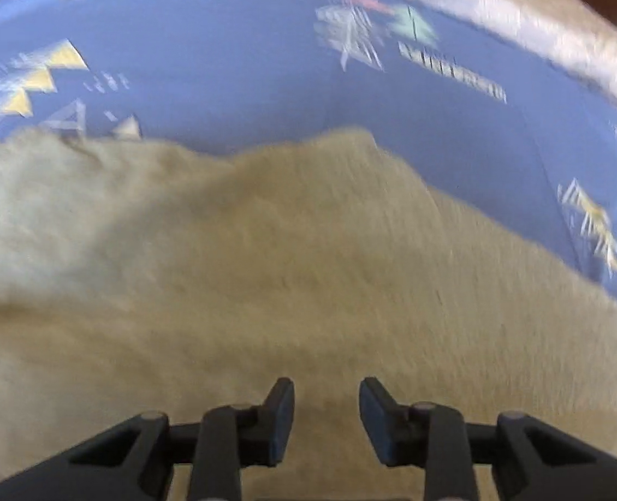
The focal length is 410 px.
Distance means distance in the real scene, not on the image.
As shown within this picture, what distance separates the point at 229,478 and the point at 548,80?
0.81m

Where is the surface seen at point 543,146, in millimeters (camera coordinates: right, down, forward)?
(288, -137, 437)

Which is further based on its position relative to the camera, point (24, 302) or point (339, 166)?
point (339, 166)

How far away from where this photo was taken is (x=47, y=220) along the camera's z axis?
0.16 m

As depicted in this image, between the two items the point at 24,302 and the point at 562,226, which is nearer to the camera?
the point at 24,302

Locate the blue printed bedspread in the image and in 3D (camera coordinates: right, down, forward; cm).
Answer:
(224, 22), at (-9.6, -25.8, 40.2)

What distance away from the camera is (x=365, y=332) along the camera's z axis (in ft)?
0.64

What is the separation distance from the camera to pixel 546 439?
74 millimetres

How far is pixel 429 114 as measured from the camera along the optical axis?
386mm

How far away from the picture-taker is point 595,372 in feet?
0.72

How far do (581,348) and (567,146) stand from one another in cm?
36.0

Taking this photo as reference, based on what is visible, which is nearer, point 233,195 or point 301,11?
point 233,195

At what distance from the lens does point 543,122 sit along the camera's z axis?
483 mm

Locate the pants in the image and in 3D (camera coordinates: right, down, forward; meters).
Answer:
(235, 268), at (-0.035, 0.008, 0.196)

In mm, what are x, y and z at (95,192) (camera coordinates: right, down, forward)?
(-104, -30, 179)

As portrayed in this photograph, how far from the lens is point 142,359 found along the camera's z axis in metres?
0.15

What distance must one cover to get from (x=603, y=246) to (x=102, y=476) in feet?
1.49

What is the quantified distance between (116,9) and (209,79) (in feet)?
0.68

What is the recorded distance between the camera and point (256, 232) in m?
0.21
